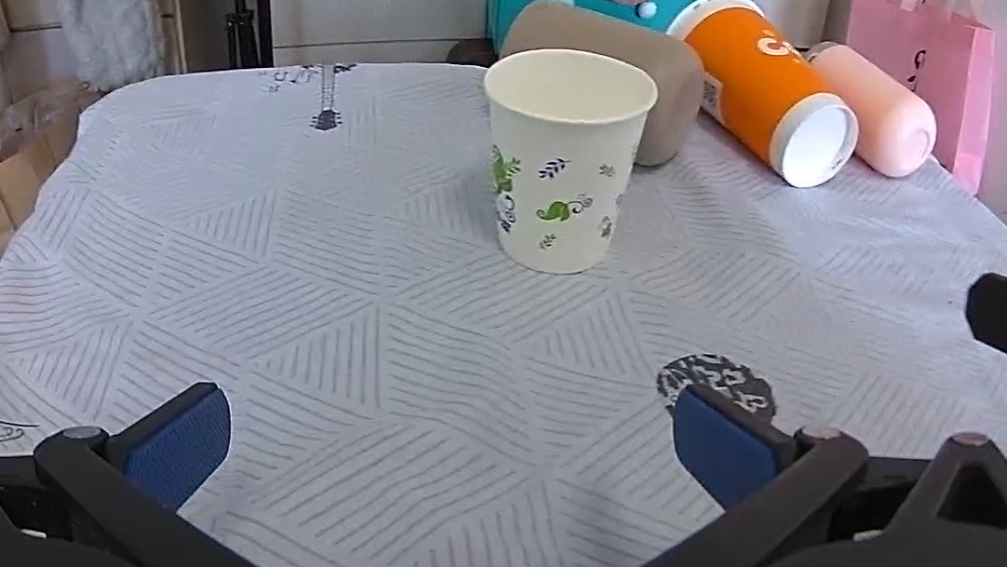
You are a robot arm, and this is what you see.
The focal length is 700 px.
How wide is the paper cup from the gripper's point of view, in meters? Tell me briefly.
About 0.059 metres, judging by the image.
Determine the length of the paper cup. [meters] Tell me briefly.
0.097 metres, roughly.
